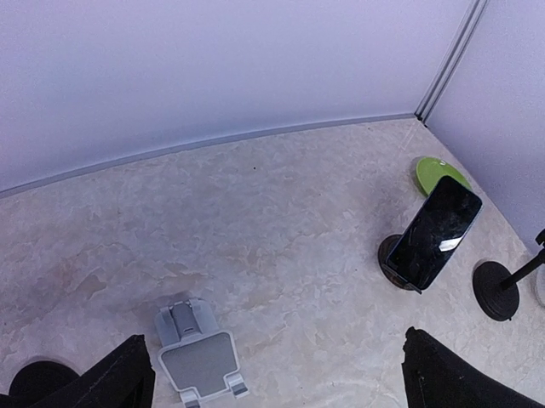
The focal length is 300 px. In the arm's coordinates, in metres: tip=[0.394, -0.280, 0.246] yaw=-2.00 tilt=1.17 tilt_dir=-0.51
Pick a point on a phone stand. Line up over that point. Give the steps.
Phone stand: at (387, 272)
Spot straight below the gripper: (234, 394)
Gap right in the picture ≈ 0.205 m
Gap up in the picture ≈ 0.159 m
Picture right, in the arm's axes = (cos(yaw), sin(yaw)) = (cos(-2.00), sin(-2.00)) = (-0.416, -0.909)
Picture up, in the arm's axes = (-sin(yaw), cos(yaw)) = (0.909, -0.416)
Move = gap right · picture right + gap up · picture up = 0.205 · (-0.416, -0.909) + 0.159 · (0.909, -0.416) = (0.059, -0.252) m
Target = tip + move = (0.394, -0.280) + (0.059, -0.252) = (0.453, -0.532) m
Distance to move = √(0.059² + (-0.252)²) = 0.259 m
Lined up already (within 0.02 m)? 0.259 ≥ 0.02, so no
